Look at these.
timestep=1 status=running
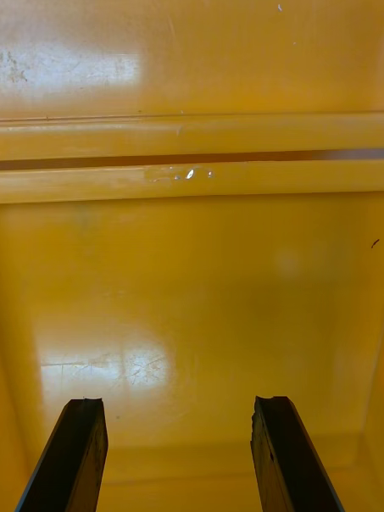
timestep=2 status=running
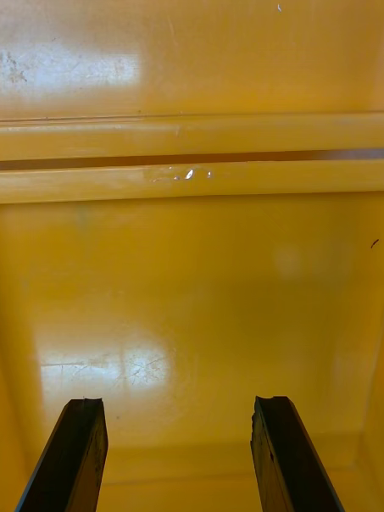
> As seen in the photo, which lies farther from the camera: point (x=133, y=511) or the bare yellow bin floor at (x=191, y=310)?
point (x=133, y=511)
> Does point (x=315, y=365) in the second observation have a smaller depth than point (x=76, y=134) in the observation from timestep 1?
nope
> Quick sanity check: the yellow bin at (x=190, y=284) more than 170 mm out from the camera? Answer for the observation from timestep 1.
yep
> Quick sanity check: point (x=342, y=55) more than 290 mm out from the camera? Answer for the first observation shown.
nope
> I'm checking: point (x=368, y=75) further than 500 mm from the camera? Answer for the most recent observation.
nope
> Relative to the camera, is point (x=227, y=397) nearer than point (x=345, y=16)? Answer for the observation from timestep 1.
nope
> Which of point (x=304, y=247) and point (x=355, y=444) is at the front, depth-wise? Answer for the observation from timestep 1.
point (x=304, y=247)
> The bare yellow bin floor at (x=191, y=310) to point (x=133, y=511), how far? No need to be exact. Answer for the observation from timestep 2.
197 mm
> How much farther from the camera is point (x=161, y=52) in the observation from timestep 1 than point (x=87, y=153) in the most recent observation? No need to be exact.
44 mm
